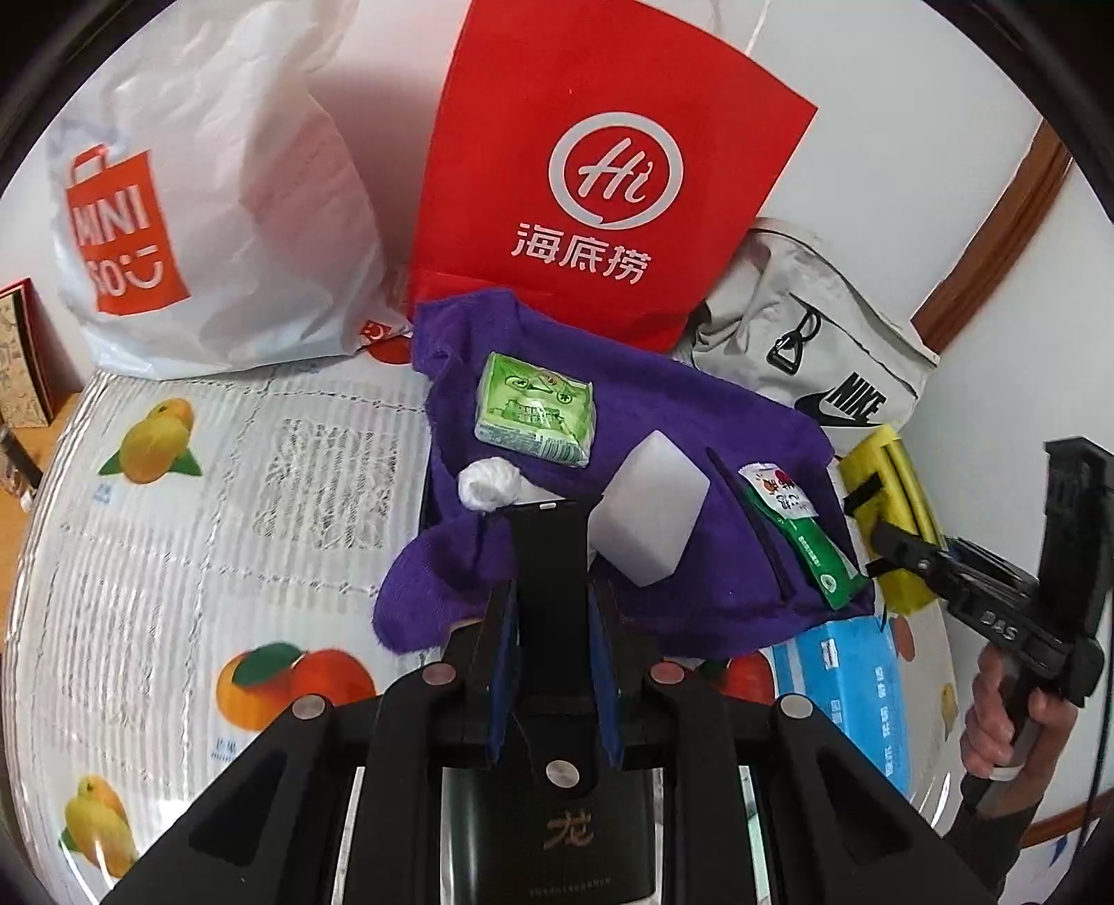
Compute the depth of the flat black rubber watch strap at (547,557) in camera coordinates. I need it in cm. 11.9 centimeters
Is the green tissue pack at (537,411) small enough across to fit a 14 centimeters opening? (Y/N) Y
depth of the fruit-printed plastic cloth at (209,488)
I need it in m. 0.186 meters
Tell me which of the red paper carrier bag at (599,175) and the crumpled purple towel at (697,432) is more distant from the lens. The crumpled purple towel
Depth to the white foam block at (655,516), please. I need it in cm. 22.1 centimeters
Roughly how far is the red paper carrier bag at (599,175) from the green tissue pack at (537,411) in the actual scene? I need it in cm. 15.5 centimeters
